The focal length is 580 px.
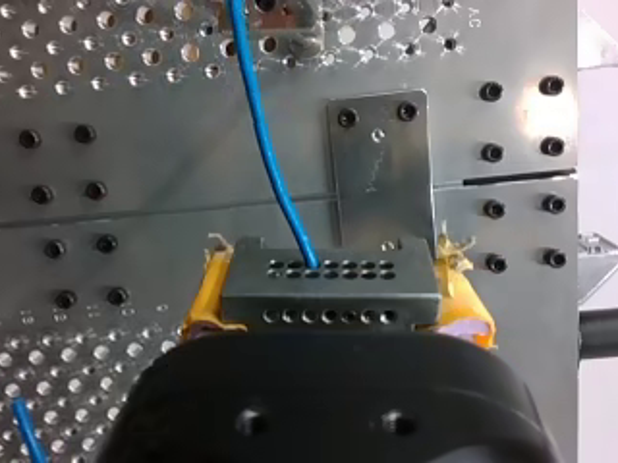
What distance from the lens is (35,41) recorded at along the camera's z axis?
1.002 feet

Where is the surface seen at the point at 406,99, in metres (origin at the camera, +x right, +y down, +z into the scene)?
(0.050, -0.067, 0.293)

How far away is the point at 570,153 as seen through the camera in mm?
294

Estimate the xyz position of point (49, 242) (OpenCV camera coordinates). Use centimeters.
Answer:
(-14.6, 0.6, 33.1)

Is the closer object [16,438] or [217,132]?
[217,132]

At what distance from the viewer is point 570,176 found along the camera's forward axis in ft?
0.974

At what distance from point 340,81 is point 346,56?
12mm

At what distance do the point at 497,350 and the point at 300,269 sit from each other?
234mm

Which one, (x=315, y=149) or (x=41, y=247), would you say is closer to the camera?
(x=315, y=149)

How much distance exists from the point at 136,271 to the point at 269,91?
126mm

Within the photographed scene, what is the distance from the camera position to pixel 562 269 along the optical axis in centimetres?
31.0

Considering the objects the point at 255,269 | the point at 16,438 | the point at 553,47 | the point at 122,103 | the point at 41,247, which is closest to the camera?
the point at 255,269

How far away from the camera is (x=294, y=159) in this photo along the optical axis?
30.8cm

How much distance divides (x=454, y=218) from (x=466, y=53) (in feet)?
0.278

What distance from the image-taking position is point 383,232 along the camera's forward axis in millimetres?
310

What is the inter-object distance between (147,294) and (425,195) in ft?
0.545

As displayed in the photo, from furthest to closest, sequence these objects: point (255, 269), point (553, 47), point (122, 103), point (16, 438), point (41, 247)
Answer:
point (16, 438) → point (41, 247) → point (122, 103) → point (553, 47) → point (255, 269)

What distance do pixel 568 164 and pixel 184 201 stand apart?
0.669 ft

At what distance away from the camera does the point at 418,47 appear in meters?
0.289

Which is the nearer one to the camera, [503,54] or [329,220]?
[503,54]

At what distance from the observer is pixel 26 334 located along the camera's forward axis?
0.347 meters

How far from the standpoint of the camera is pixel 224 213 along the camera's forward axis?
1.045 ft

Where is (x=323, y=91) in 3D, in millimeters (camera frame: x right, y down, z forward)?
(8, -72, 298)
